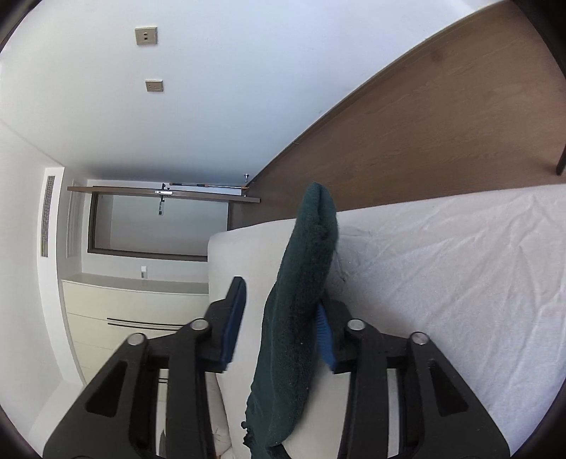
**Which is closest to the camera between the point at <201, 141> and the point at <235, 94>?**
point at <235, 94>

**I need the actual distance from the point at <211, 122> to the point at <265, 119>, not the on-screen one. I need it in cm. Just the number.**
32.2

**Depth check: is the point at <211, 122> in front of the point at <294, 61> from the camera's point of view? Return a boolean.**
false

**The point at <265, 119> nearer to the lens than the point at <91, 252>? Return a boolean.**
true

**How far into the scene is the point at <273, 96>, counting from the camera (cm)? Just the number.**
93.6

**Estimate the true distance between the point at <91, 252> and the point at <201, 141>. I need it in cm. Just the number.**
222.6

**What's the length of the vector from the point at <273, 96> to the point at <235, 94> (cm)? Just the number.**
19.0

